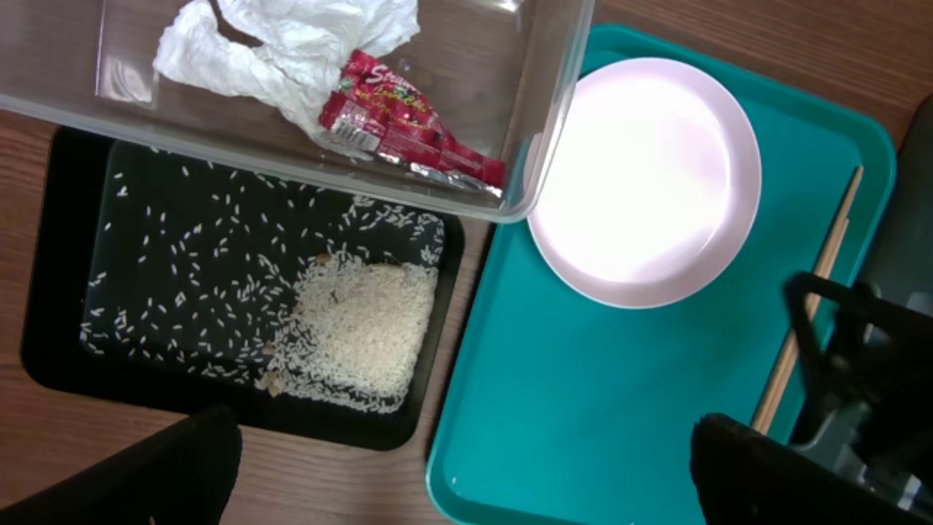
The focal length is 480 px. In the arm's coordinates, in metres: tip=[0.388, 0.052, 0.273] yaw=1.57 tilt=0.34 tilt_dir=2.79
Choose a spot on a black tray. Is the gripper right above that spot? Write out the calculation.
Black tray: at (108, 376)
Spot straight below the gripper: (424, 258)
Error right in the picture ≈ -0.236 m
Error up in the picture ≈ -0.088 m
Picture right, in the arm's axes = (cos(yaw), sin(yaw)) = (cos(1.57), sin(1.57)) = (0.001, 1.000)
Picture up, in the arm's axes = (-sin(yaw), cos(yaw)) = (-1.000, 0.001)
Move = error right × picture right + error up × picture up = -0.236 × (0.001, 1.000) + (-0.088) × (-1.000, 0.001) = (0.088, -0.236) m
Goal = tip + move = (0.388, 0.052) + (0.088, -0.236) = (0.476, -0.184) m
Length of the move = √(0.088² + (-0.236)²) = 0.252 m
Lined up (within 0.02 m)? 0.252 ≥ 0.02, so no
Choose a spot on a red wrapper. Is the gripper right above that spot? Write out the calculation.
Red wrapper: at (381, 117)
Spot straight below the gripper: (424, 258)
Error right in the picture ≈ -0.030 m
Error up in the picture ≈ 0.100 m
Picture right, in the arm's axes = (cos(yaw), sin(yaw)) = (cos(1.57), sin(1.57)) = (0.001, 1.000)
Picture up, in the arm's axes = (-sin(yaw), cos(yaw)) = (-1.000, 0.001)
Move = error right × picture right + error up × picture up = -0.030 × (0.001, 1.000) + 0.100 × (-1.000, 0.001) = (-0.100, -0.030) m
Goal = tip + move = (0.388, 0.052) + (-0.100, -0.030) = (0.288, 0.022) m
Length of the move = √((-0.100)² + (-0.030)²) = 0.104 m
Lined up (within 0.02 m)? 0.104 ≥ 0.02, so no
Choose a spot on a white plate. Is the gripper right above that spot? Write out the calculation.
White plate: at (643, 216)
Spot straight below the gripper: (424, 258)
Error right in the picture ≈ 0.173 m
Error up in the picture ≈ 0.033 m
Picture right, in the arm's axes = (cos(yaw), sin(yaw)) = (cos(1.57), sin(1.57)) = (0.001, 1.000)
Picture up, in the arm's axes = (-sin(yaw), cos(yaw)) = (-1.000, 0.001)
Move = error right × picture right + error up × picture up = 0.173 × (0.001, 1.000) + 0.033 × (-1.000, 0.001) = (-0.033, 0.173) m
Goal = tip + move = (0.388, 0.052) + (-0.033, 0.173) = (0.355, 0.225) m
Length of the move = √((-0.033)² + 0.173²) = 0.176 m
Lined up (within 0.02 m)? 0.176 ≥ 0.02, so no
